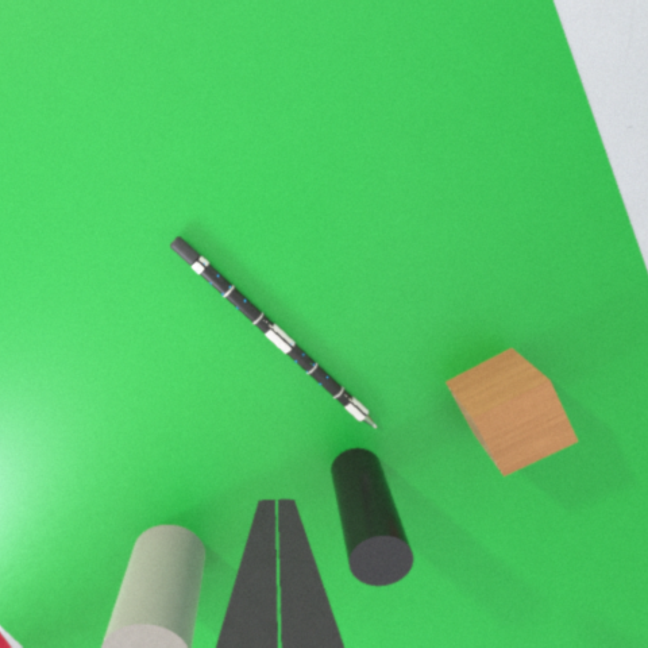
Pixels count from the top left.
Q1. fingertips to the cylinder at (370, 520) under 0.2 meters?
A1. Yes.

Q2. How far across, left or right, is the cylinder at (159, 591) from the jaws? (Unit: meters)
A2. For the cylinder at (159, 591): 0.057 meters to the left.

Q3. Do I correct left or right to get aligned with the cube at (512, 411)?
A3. right

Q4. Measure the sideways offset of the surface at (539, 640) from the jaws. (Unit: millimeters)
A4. That's 174 millimeters to the right.

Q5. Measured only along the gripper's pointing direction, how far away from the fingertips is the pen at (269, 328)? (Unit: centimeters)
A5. It's 10.6 centimeters.

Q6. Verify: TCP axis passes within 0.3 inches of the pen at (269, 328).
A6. No.

